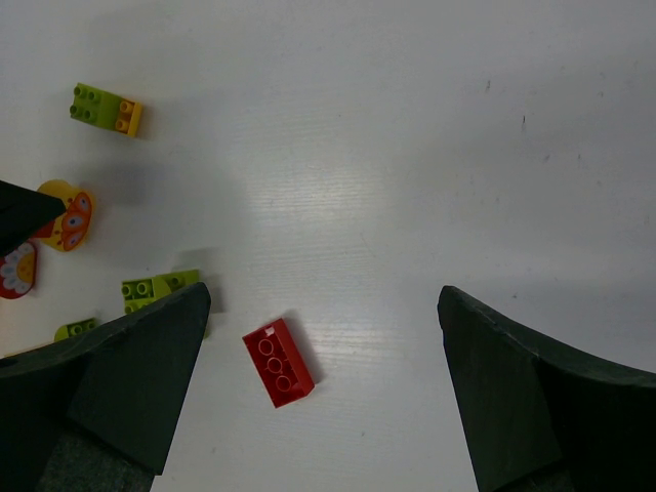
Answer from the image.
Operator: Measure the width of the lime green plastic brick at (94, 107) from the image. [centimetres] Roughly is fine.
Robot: roughly 4 cm
